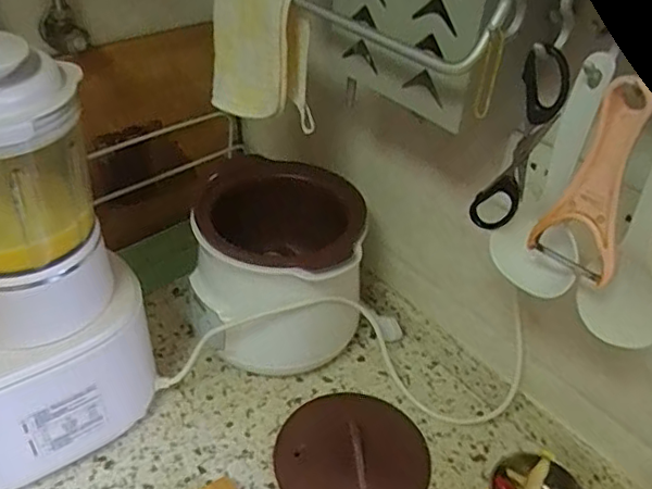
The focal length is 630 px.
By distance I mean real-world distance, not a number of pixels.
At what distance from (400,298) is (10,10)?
597 mm

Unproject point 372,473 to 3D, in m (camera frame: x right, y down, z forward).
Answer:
(0.049, 0.241, 0.666)

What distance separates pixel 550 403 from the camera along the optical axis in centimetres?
70.1

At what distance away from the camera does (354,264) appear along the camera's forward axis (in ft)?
2.24

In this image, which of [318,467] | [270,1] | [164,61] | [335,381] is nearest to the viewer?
[270,1]

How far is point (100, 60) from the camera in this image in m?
0.80

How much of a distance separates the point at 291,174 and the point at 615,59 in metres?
0.44

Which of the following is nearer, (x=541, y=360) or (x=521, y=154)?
(x=521, y=154)

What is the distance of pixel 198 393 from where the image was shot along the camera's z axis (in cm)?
76.0

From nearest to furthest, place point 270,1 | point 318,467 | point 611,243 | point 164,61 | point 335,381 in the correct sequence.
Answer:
1. point 611,243
2. point 270,1
3. point 318,467
4. point 335,381
5. point 164,61

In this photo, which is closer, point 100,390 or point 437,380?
point 100,390

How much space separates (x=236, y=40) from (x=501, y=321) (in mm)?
423

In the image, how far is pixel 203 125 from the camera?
93.0 centimetres

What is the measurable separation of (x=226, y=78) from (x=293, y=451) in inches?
16.01

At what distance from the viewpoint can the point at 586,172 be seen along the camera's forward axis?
0.42 metres

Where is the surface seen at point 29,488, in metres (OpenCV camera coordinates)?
(-0.303, 0.250, 0.647)

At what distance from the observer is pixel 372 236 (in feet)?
2.81

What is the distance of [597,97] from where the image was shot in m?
0.41

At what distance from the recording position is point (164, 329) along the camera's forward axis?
0.83 m

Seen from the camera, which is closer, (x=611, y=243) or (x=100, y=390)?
(x=611, y=243)

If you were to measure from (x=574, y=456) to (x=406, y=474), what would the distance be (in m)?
0.18

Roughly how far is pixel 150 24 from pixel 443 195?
0.49 m

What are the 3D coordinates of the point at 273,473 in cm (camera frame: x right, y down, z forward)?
(-5.7, 24.6, 68.0)
